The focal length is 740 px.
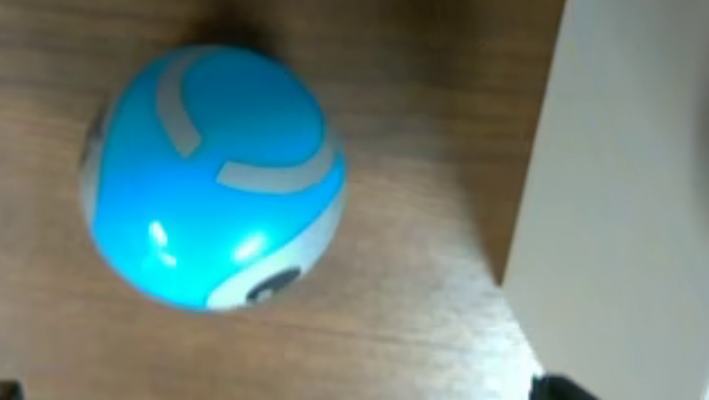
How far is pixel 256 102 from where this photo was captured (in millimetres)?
149

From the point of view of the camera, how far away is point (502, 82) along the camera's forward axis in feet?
0.653

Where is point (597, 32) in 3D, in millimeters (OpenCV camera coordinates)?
(55, -39, 172)

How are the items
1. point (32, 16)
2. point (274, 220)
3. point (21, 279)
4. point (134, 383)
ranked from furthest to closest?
point (134, 383), point (21, 279), point (32, 16), point (274, 220)

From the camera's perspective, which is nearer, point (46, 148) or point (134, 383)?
point (46, 148)

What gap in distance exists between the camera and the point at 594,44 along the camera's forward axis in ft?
0.563

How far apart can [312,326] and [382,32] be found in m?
0.092

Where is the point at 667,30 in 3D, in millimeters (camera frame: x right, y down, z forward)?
(59, -32, 143)

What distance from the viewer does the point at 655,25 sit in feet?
0.485

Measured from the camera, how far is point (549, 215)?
19.3 centimetres

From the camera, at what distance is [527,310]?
0.205 metres

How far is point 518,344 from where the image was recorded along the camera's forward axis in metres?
0.238

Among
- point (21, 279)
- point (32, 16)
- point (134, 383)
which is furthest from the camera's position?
point (134, 383)

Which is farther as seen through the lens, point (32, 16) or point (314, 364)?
point (314, 364)

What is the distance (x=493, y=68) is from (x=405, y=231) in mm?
53

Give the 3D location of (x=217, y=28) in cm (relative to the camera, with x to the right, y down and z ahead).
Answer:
(-3.5, -4.4, 18.3)

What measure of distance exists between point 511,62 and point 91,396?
0.162 metres

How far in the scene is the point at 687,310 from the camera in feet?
0.440

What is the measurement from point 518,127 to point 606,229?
0.163 feet

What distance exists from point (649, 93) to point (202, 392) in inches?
6.24

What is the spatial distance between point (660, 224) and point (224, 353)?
0.136m

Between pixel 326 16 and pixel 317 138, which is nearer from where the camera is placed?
pixel 317 138

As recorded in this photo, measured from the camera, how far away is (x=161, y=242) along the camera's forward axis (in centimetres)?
14.5
